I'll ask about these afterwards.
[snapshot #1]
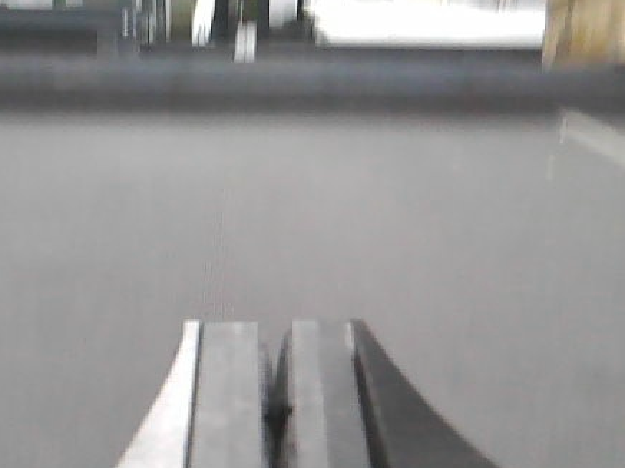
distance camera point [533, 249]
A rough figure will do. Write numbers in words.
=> Fifty-nine centimetres.
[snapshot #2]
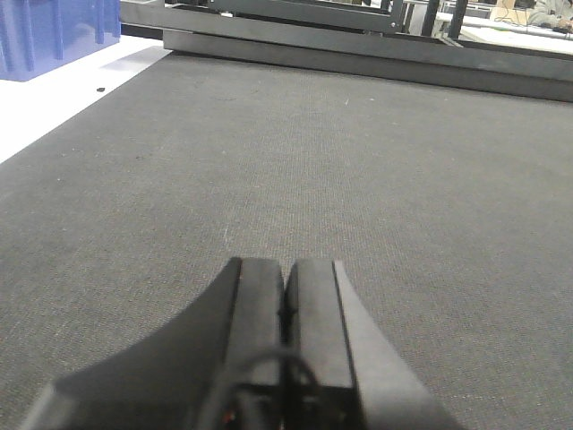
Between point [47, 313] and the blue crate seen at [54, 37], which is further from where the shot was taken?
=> The blue crate seen at [54, 37].
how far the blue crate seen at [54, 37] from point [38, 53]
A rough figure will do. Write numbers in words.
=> Seven centimetres.
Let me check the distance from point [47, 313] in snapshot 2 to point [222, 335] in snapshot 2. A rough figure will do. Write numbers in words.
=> Twenty-three centimetres.
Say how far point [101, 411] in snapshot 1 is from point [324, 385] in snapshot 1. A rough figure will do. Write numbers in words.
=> Thirty-two centimetres.
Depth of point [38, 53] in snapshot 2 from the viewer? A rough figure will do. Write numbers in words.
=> Eighty centimetres.
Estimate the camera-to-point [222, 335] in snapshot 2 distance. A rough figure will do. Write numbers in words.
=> Eight centimetres.
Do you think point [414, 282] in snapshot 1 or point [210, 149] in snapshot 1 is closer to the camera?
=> Point [414, 282] in snapshot 1.
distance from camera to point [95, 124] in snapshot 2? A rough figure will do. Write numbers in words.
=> Fifty-seven centimetres.
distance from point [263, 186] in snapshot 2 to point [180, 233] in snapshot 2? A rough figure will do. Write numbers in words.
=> Twelve centimetres.
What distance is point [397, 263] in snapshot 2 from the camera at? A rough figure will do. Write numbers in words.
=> Thirty-six centimetres.
